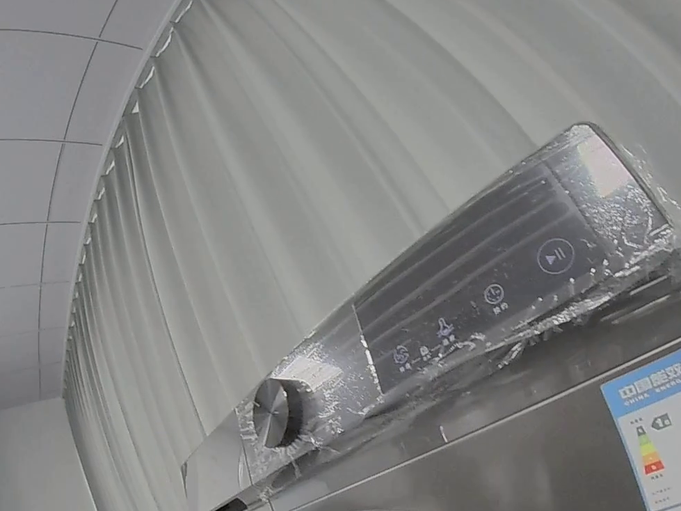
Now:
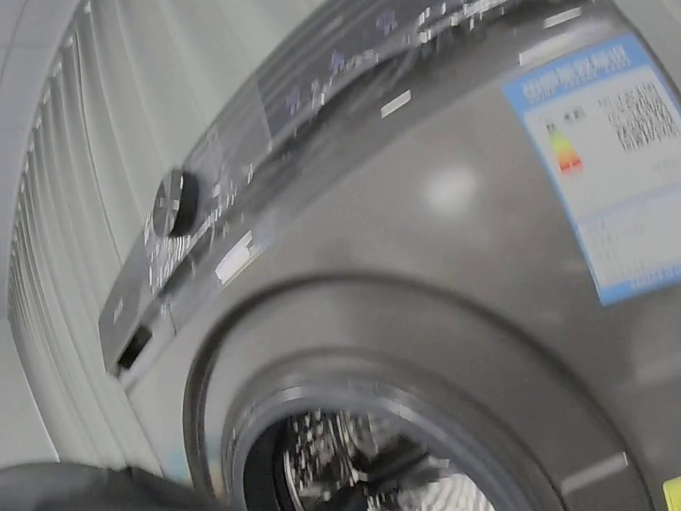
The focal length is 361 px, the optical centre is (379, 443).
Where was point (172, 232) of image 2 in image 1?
[279, 441]
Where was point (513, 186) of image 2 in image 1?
[602, 480]
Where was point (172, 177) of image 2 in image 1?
[272, 385]
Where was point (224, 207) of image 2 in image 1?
[331, 434]
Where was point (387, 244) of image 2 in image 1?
[489, 507]
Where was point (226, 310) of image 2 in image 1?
out of view
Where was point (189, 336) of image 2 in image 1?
out of view
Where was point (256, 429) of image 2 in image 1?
out of view
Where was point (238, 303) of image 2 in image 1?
out of view
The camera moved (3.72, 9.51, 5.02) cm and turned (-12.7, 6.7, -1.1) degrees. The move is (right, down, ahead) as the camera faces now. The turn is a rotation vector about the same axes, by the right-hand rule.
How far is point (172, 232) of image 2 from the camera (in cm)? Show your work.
In image 1: (279, 441)
Lens distortion: too large to triangulate
Estimated depth ≈ 22.5 cm
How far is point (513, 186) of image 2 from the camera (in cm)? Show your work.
In image 1: (602, 480)
Lens distortion: too large to triangulate
Estimated depth ≈ 13.3 cm
